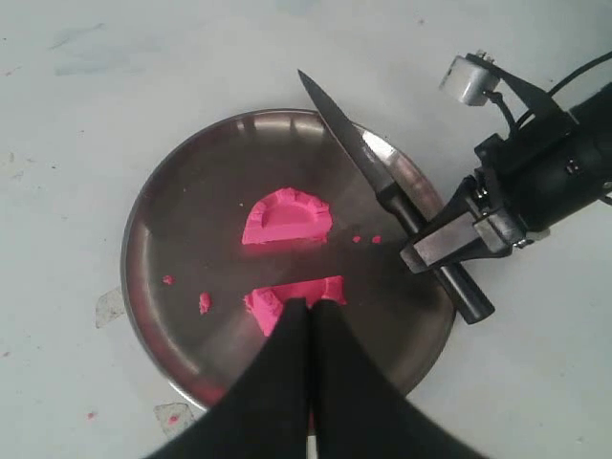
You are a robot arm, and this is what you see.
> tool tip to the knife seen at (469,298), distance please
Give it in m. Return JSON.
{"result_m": 0.235}
